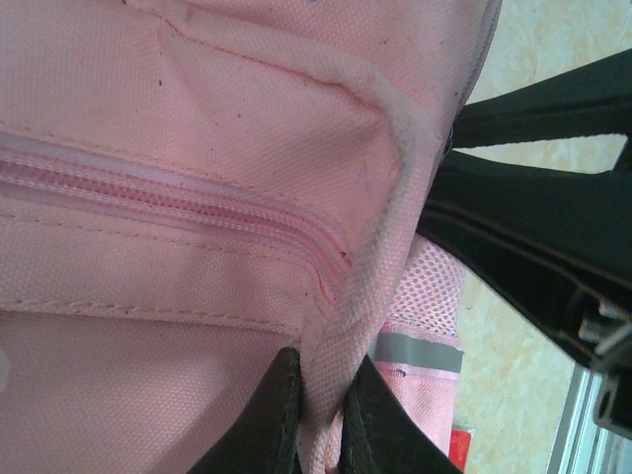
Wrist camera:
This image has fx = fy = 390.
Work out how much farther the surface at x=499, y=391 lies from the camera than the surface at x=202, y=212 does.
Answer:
13.7 cm
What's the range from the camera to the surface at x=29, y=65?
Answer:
11.6 cm
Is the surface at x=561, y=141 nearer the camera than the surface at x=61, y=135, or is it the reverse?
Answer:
the surface at x=61, y=135
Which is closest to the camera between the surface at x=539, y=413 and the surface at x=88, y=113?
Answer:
the surface at x=88, y=113
